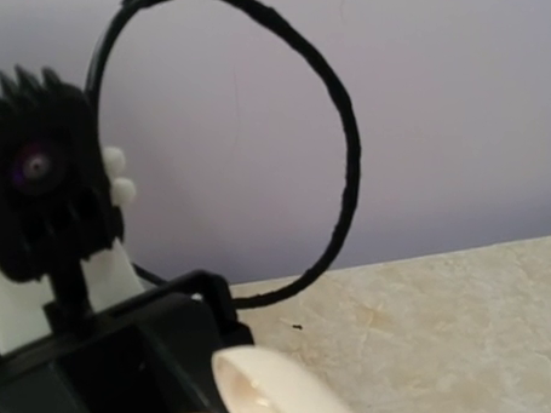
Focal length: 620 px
Input: Distance between pixel (482,353) and pixel (279,281) please
Measure in centimetres. Return JSON.
Output: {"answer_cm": 24.1}
Input: Which has the lower depth value, pixel (279,281) or pixel (482,353)? Return JSON.
Output: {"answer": "pixel (482,353)"}
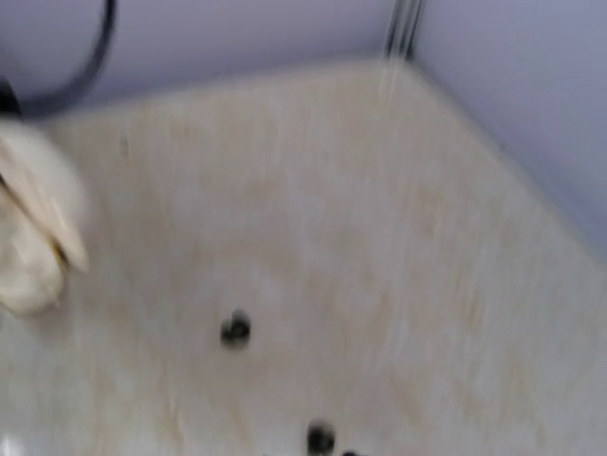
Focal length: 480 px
Input: Distance between pixel (362,44) and pixel (364,308) please
Measure in centimetres. Return JSON.
Output: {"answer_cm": 53.7}
Input: Which has the lower depth value, pixel (362,44) or pixel (109,317)? Return JSON.
Output: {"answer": "pixel (109,317)"}
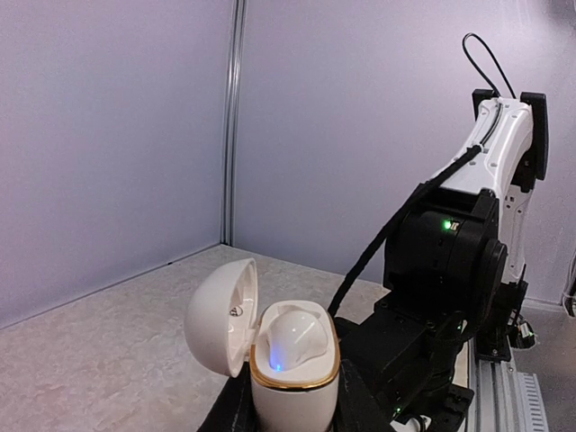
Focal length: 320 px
Input: Distance between pixel (553,160) and pixel (288,228) please
Measure in centimetres. Return JSON.
Output: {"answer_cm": 75.2}
Input: Which has the lower depth value, pixel (229,298) or pixel (405,380)? Return JSON.
Output: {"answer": "pixel (229,298)"}
